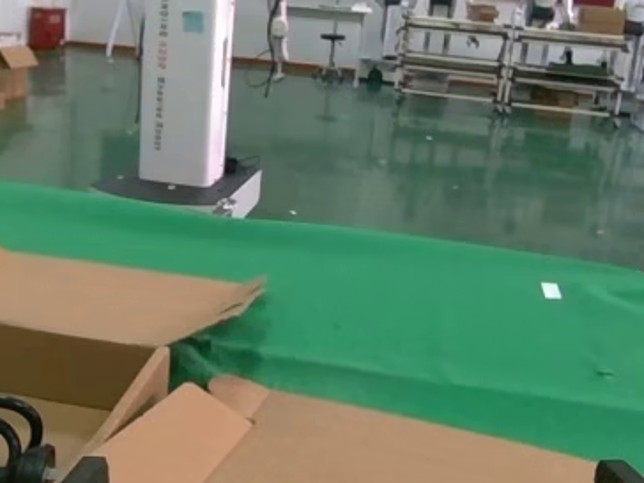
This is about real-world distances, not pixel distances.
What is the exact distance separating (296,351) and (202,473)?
0.591 feet

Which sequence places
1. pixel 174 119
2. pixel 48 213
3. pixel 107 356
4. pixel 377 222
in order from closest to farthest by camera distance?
pixel 107 356 → pixel 48 213 → pixel 174 119 → pixel 377 222

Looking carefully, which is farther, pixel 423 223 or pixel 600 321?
pixel 423 223

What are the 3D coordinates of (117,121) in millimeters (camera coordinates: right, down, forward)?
(-1382, -814, 4597)

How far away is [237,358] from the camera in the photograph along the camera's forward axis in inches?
21.28

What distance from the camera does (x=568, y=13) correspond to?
5662mm

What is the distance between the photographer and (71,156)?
3803 mm

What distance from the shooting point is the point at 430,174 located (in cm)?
405.4

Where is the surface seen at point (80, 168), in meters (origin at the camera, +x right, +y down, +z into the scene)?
(-1.283, -0.386, 3.623)

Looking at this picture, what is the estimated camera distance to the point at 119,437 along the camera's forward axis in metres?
0.36

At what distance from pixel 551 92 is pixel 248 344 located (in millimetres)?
5856

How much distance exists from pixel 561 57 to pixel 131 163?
3.87 m

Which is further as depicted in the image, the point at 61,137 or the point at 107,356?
the point at 61,137

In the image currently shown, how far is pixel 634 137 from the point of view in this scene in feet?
17.65

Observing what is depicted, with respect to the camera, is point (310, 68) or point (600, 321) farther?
point (310, 68)

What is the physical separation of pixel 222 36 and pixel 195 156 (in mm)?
456

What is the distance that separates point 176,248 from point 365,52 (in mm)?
5845

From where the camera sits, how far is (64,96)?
5095 mm

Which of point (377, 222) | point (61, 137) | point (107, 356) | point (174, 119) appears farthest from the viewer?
point (61, 137)

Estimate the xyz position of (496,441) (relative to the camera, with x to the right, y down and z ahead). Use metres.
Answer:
(0.114, 0.131, 0.469)

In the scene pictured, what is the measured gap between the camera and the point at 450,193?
3.77 meters

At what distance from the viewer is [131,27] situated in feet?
21.51

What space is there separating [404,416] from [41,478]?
9.33 inches
